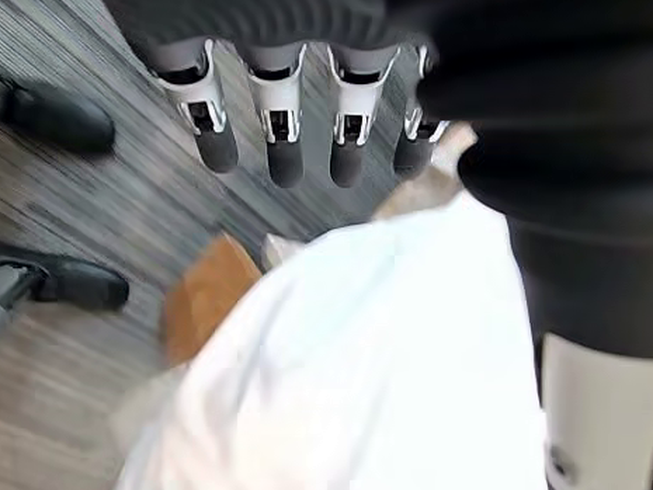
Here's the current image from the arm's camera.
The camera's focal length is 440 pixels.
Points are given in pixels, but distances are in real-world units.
- What is the Euclidean distance between the spot at pixel 211,27 and the spot at pixel 82,232? Round it.
- 23 inches
- How far from the camera would you say the spot at pixel 34,254 is? Round it.
- 21 inches
- How far back from the lens is the spot at pixel 211,27? Round it.
- 3 inches
- What's the distance from my viewpoint to the spot at pixel 10,82? Round it.
- 19 inches
- Along the viewing direction, how far away is the spot at pixel 11,471? Round it.
- 24 inches
- What's the distance to the spot at pixel 82,232 from the camera position? Round it.
- 23 inches
